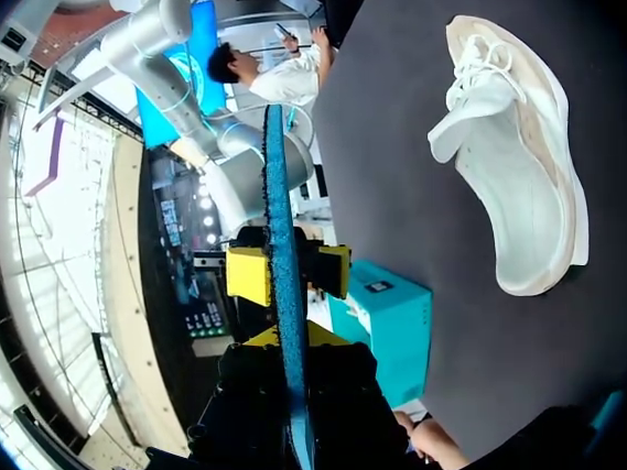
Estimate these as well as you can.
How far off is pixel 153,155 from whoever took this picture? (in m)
5.03 meters
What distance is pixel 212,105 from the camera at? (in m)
1.27 meters
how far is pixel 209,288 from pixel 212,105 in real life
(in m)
5.47 meters
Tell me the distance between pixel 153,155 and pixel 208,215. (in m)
2.41 meters
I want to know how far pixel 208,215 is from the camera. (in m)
5.67 meters
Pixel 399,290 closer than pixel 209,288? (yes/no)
yes
